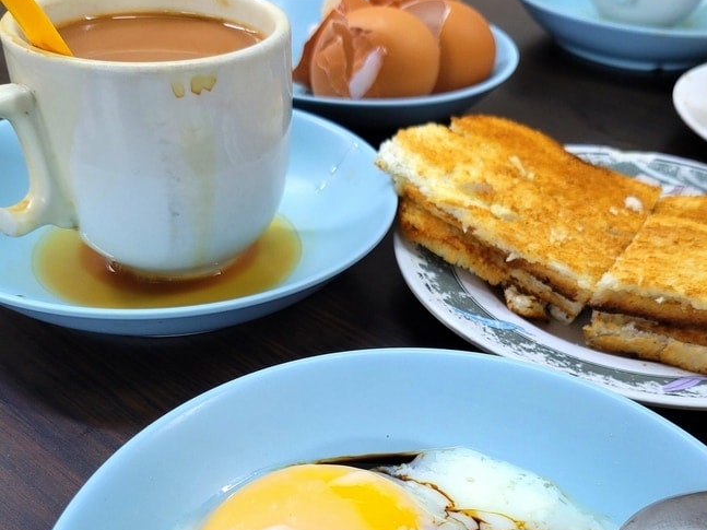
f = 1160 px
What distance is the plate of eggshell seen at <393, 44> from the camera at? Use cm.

52.9cm

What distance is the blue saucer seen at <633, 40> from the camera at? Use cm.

61.8cm

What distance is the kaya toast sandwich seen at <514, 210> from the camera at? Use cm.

47.1cm

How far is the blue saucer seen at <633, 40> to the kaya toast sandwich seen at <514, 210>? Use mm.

202mm

